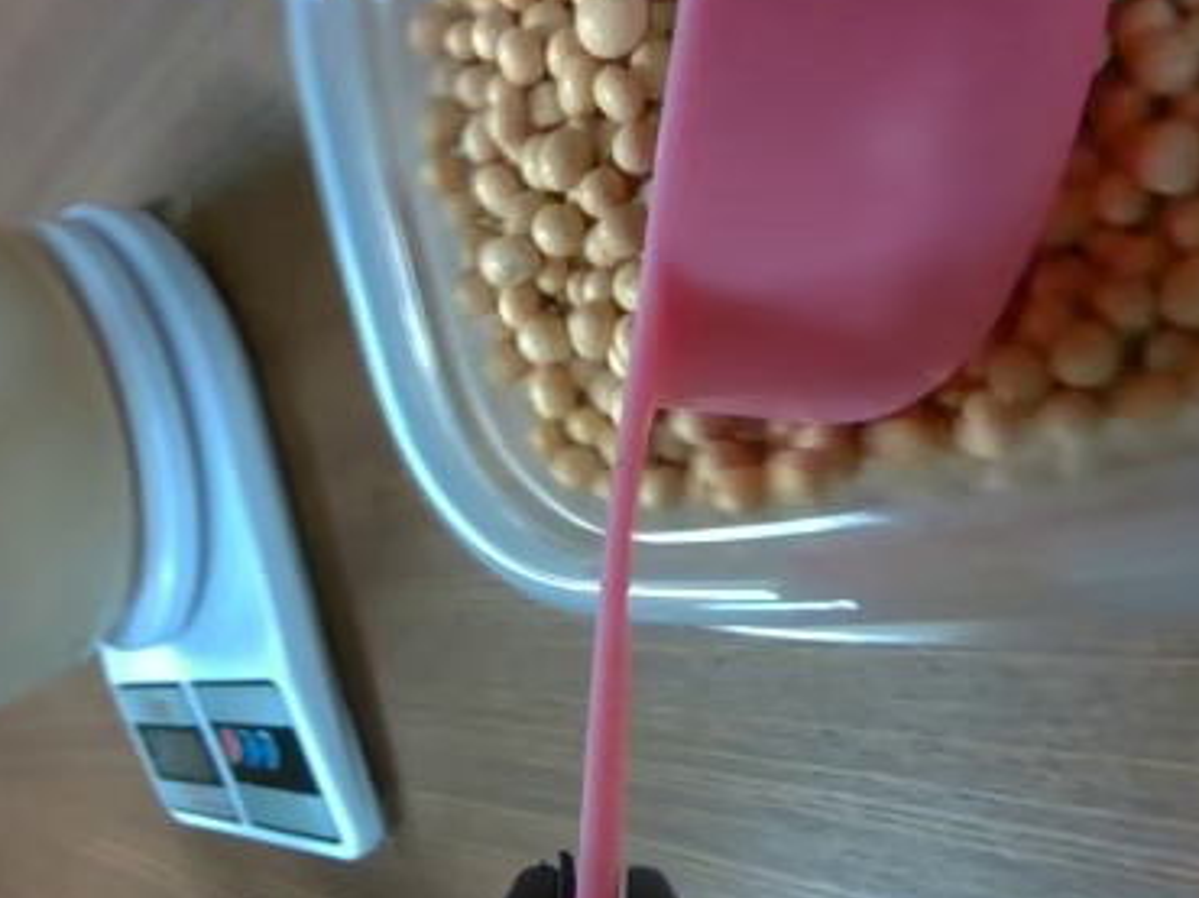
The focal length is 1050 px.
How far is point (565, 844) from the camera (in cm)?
26.3
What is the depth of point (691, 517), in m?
0.131
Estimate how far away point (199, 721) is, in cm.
36.4
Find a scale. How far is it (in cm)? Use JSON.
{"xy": [212, 649], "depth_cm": 33.2}
